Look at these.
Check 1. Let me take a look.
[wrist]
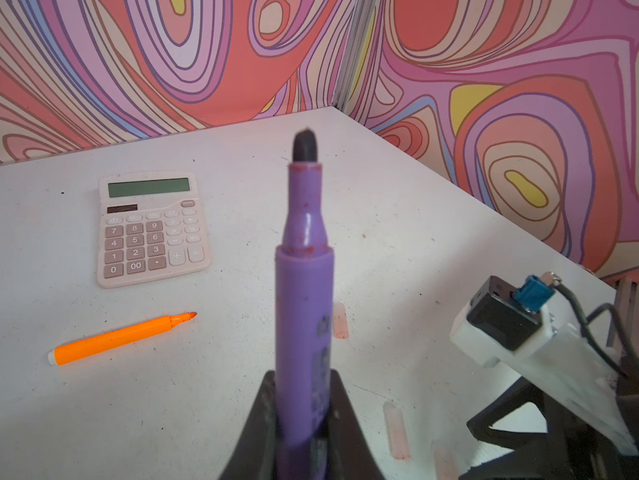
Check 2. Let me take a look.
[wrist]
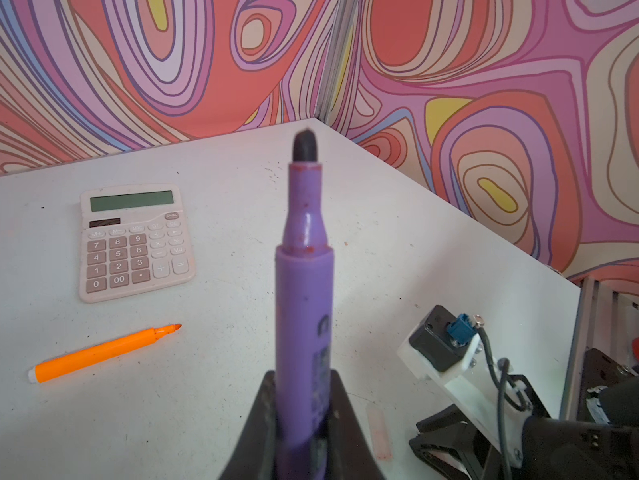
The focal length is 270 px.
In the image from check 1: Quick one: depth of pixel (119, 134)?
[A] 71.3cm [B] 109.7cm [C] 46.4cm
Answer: C
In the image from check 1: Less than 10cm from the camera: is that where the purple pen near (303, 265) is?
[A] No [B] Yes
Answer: B
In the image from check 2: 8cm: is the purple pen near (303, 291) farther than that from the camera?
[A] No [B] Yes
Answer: A
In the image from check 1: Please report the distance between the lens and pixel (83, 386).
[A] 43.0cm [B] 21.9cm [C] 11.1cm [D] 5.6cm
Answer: B
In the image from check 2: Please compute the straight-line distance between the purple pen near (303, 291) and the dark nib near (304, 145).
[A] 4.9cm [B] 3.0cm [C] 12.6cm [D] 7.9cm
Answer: B
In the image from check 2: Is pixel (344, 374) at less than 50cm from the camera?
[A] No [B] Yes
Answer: B
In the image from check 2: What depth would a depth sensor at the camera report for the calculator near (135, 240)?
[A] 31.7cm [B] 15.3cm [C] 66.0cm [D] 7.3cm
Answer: A
